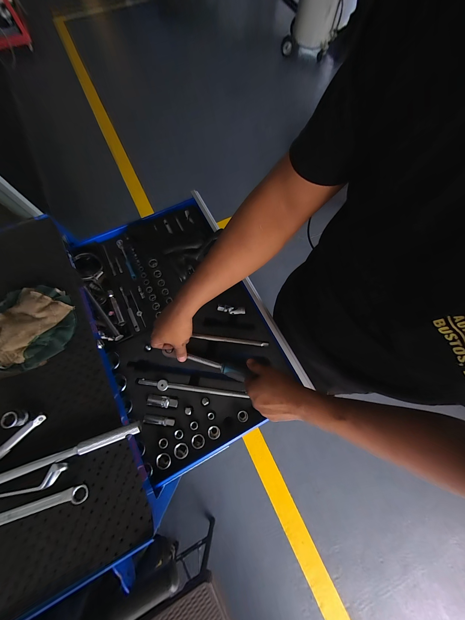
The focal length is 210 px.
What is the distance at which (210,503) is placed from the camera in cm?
105.6

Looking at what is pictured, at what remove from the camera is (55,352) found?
397 mm

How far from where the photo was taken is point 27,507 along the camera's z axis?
32.6 centimetres

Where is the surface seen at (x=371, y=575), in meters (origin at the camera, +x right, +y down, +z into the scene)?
(0.642, 1.225, 0.993)

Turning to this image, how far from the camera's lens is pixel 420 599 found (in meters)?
0.957

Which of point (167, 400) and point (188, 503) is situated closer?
point (167, 400)

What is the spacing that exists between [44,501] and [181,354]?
0.980 feet

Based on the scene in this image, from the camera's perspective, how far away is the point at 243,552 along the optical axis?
3.186 ft

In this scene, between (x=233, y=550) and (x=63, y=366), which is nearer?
(x=63, y=366)

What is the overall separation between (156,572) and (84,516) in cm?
15.1

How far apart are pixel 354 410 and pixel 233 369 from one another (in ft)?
0.745

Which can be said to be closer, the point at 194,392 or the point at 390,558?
the point at 194,392

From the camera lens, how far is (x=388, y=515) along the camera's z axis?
3.624 feet

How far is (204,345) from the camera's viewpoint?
1.644ft

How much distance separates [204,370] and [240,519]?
3.432 feet

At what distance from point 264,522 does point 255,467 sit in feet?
0.744

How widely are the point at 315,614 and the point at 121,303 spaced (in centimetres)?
157.5

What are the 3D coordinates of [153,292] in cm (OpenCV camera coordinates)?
(-19.4, -4.2, 52.7)

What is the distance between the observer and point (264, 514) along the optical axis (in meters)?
1.063

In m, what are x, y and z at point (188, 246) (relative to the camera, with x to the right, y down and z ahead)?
(-0.108, -0.157, 0.530)

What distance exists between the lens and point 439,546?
3.418ft
